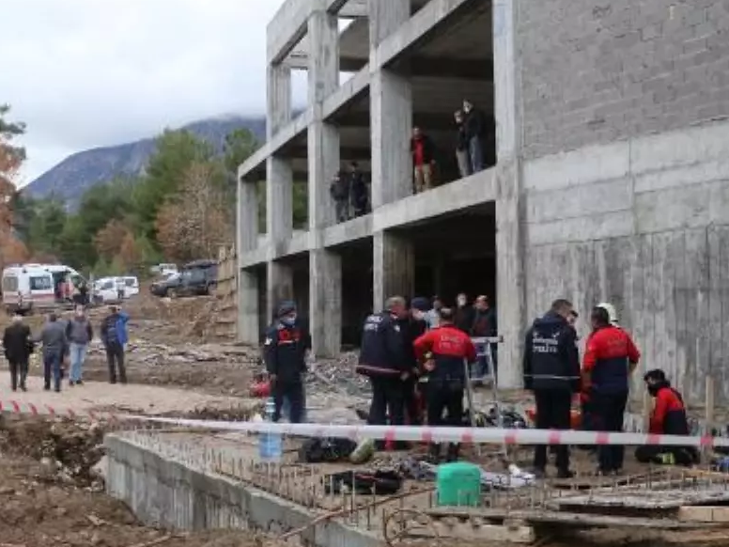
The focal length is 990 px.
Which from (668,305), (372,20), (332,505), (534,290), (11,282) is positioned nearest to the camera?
(332,505)

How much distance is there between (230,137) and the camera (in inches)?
2505

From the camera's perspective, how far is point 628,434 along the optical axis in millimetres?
7864

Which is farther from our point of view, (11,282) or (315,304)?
(11,282)

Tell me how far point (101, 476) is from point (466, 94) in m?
14.0

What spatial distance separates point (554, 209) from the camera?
14.7 meters

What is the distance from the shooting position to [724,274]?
12119 mm

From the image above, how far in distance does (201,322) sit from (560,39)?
900 inches

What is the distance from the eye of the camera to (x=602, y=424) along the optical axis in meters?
9.14

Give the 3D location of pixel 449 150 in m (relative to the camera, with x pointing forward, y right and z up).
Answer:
(30.12, 2.54, 3.69)

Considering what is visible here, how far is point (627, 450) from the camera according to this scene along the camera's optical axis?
33.2ft

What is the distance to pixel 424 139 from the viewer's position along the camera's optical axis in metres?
19.7

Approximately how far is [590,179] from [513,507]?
26.2 ft

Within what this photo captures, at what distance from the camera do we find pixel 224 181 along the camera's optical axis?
60051 mm

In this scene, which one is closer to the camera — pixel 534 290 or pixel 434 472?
pixel 434 472

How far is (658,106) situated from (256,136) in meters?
53.8

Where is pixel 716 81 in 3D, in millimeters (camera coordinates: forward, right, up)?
(12237, 4197, 2300)

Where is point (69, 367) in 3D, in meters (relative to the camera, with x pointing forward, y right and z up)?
(20.93, -6.37, -2.04)

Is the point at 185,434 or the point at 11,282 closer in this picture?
the point at 185,434

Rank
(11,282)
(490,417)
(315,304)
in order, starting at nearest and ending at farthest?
(490,417)
(315,304)
(11,282)

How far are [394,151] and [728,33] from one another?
9.34 meters

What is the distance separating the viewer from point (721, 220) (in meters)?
12.1

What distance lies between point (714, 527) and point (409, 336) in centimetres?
440
